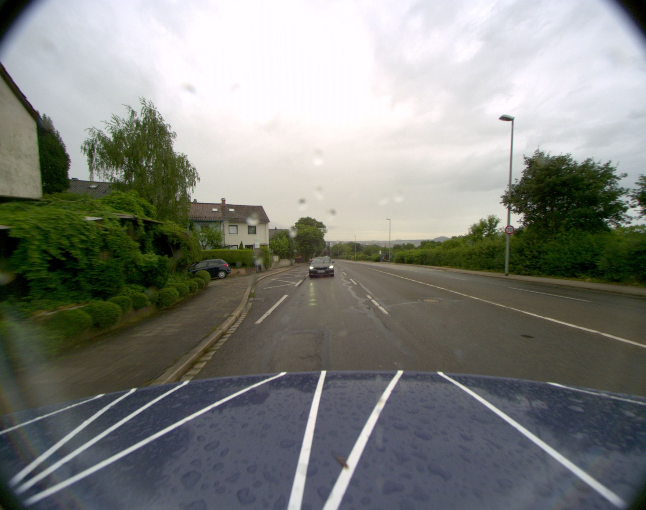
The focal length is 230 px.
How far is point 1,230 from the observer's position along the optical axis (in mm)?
3450

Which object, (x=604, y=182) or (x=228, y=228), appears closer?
(x=604, y=182)

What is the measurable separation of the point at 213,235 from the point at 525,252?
25.4 metres

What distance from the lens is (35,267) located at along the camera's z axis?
373 centimetres

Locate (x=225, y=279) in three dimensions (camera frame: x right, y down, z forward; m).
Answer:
(-6.81, 1.54, 15.72)

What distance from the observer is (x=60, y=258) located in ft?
14.1

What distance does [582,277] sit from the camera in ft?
38.9

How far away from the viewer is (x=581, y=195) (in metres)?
12.1

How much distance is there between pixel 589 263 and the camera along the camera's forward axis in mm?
11634

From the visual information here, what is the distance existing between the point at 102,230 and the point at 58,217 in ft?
3.62

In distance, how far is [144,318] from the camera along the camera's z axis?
18.8ft

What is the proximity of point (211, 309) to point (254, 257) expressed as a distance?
13.9 meters

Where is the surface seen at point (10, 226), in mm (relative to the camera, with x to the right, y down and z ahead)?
(-4879, -475, 3522)

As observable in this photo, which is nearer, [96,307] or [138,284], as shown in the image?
[96,307]

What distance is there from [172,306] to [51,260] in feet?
9.12

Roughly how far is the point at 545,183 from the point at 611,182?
3.19m

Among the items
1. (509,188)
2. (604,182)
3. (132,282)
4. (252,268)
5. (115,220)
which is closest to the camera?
(115,220)

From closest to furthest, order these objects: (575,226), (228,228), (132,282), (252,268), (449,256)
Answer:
(132,282)
(575,226)
(252,268)
(449,256)
(228,228)

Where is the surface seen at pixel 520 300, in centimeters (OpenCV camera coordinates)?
(670, 148, 776)

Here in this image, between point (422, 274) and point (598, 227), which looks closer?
point (598, 227)

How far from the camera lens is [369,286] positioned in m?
12.2

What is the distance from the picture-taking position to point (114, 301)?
16.1 feet

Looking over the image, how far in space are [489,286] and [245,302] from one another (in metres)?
11.9
